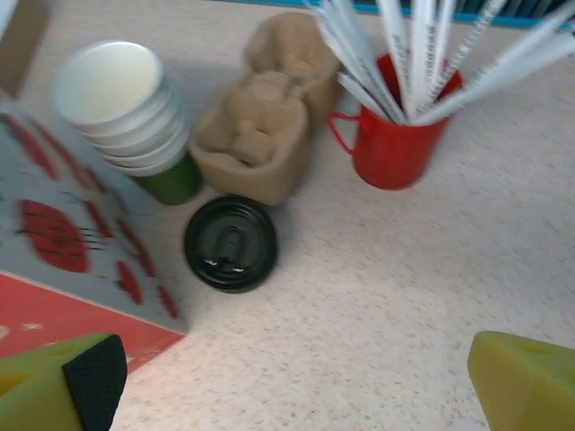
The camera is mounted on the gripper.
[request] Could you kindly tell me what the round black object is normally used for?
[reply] Covering a drink cup
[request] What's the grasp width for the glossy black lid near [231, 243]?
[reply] 9.0 cm.
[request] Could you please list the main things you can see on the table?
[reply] Stacked cups, cardboard carrier, black lid, red mug, wrapped sticks, red and white box
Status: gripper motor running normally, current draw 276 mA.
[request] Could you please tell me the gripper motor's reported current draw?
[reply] 276 mA
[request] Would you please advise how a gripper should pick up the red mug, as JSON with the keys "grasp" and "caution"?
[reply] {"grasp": "Hold the mug gently by its body or handle and keep it upright", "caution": "Avoid tipping it, as the long white items inside could fall out"}
